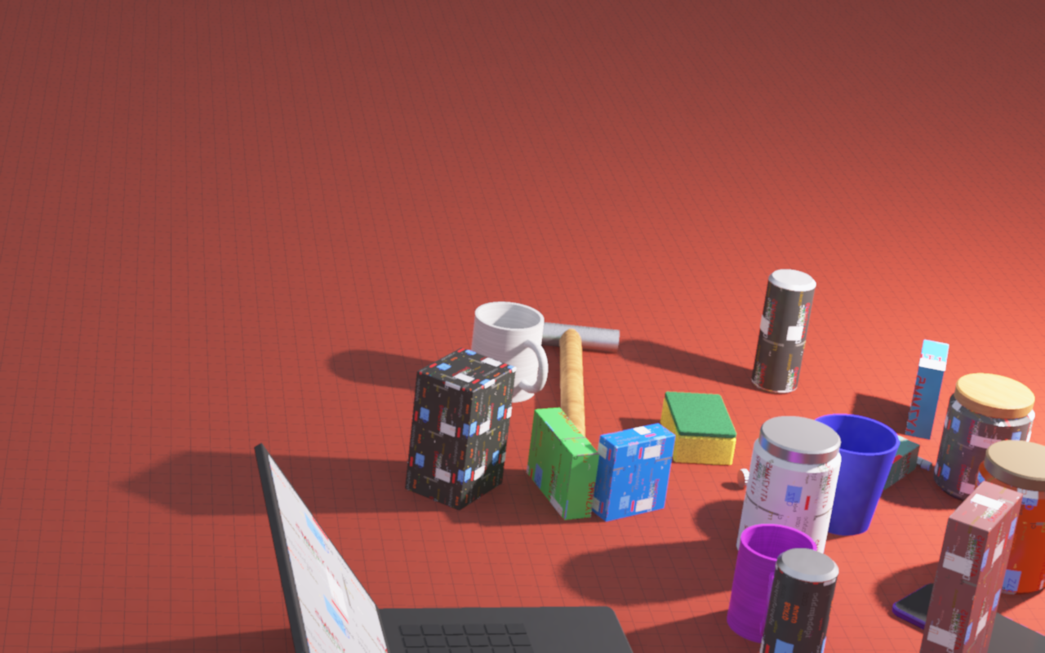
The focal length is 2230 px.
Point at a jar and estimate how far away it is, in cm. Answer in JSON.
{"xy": [793, 477], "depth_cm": 209.1}
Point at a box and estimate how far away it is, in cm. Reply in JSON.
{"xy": [633, 472], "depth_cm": 219.0}
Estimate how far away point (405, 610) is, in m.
1.98
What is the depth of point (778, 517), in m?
2.11
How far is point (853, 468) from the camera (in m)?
2.18
